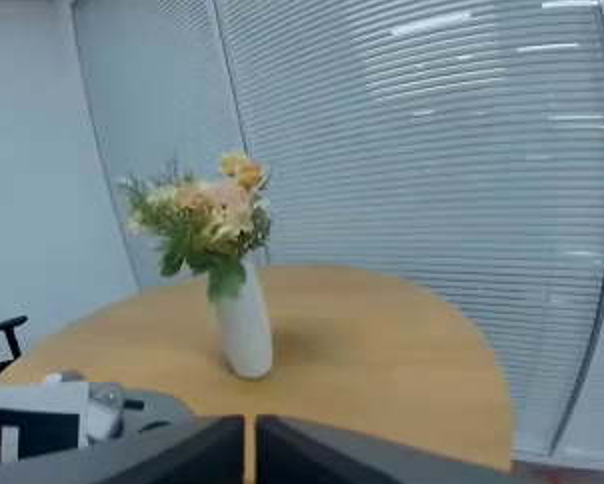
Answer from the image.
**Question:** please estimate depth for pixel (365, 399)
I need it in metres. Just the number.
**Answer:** 0.361

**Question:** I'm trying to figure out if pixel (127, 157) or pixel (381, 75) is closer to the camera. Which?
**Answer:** pixel (381, 75)

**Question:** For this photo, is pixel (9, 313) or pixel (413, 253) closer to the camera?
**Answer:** pixel (413, 253)

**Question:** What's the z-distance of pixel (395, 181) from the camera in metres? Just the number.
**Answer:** 0.851

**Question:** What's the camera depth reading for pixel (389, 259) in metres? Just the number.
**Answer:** 0.923

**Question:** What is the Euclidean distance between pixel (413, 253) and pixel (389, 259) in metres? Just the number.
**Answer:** 0.075

